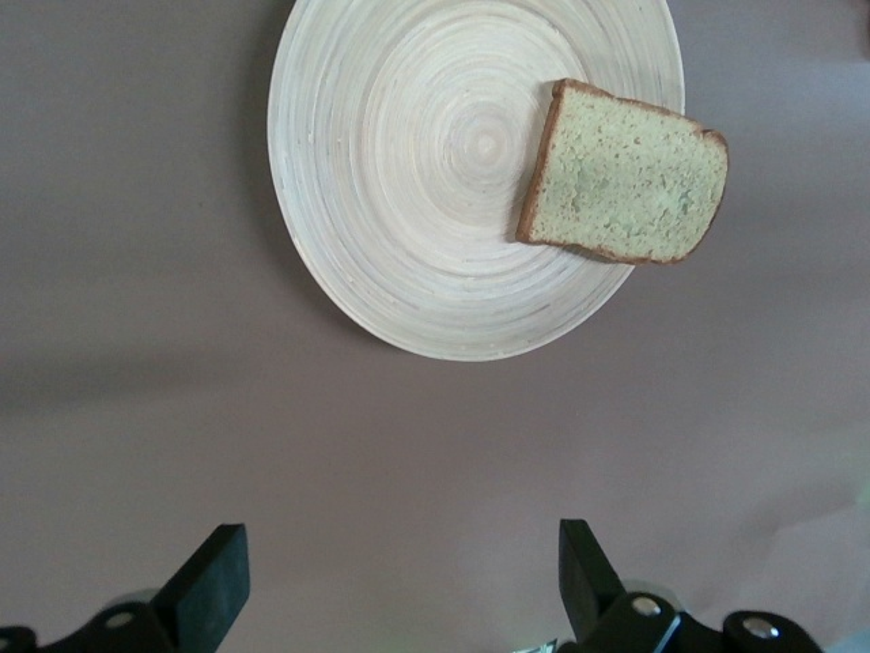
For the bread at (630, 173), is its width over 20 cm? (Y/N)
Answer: N
